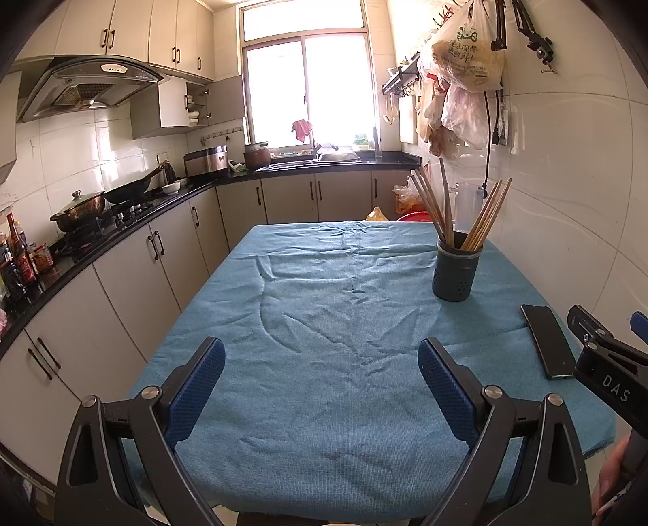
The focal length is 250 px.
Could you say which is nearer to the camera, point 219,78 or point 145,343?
point 145,343

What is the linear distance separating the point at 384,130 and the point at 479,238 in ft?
5.92

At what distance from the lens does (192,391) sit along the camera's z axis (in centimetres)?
7.5

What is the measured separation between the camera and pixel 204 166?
59.31 inches

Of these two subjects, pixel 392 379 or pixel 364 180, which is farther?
pixel 364 180

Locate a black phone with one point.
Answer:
(547,340)

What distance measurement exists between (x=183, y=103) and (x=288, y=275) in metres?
1.84

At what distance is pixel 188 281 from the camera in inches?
51.94

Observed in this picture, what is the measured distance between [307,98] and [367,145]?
0.68 m

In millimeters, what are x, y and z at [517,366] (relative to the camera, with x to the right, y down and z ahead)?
(269, 134, 245)

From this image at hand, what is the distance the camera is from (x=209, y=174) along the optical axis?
61.41 inches

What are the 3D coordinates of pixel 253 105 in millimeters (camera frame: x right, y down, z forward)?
(-623, -1493, 1844)

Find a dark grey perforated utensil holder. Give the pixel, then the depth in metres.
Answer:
(457, 270), 0.358 metres

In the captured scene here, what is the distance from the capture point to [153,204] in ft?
3.73

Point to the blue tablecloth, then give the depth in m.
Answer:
(324, 324), 0.369 m

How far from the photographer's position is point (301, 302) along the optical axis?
42.0 centimetres

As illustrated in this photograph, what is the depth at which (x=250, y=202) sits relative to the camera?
1.66 metres

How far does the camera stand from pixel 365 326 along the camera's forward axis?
36.0 cm

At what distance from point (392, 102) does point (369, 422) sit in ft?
6.69

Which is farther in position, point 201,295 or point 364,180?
point 364,180
